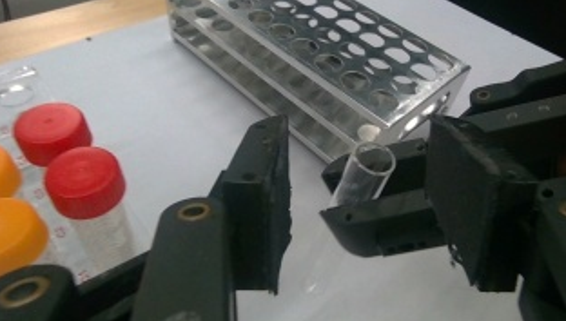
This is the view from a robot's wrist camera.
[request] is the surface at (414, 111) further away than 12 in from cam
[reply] no
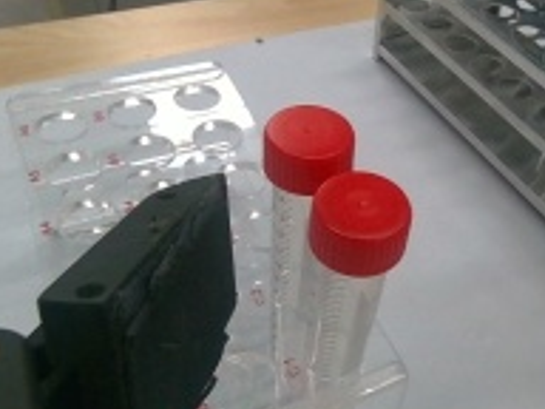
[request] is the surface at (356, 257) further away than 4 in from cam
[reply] yes
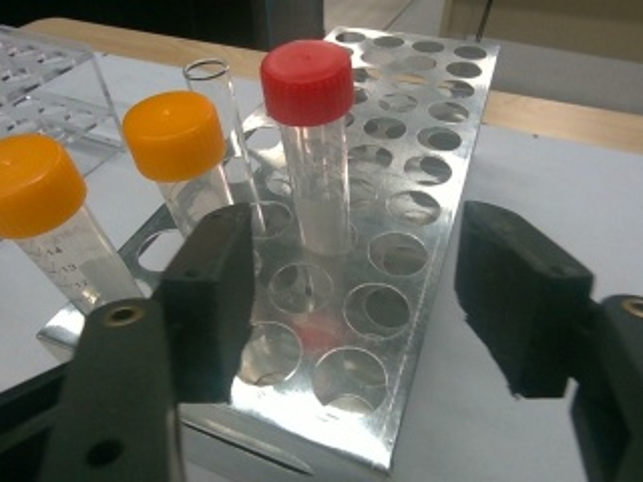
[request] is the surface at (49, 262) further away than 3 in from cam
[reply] yes
